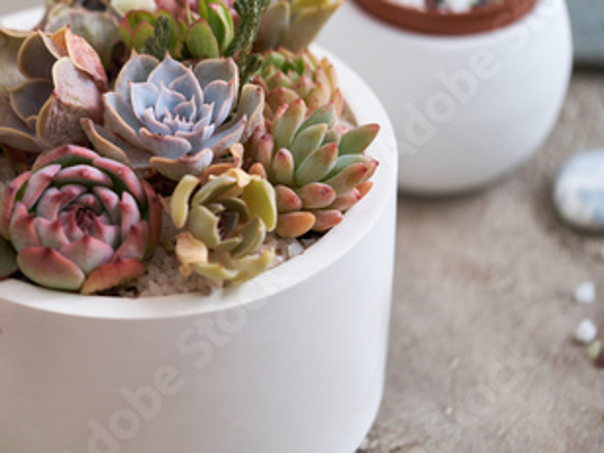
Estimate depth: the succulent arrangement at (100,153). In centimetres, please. Maybe 63.7cm.
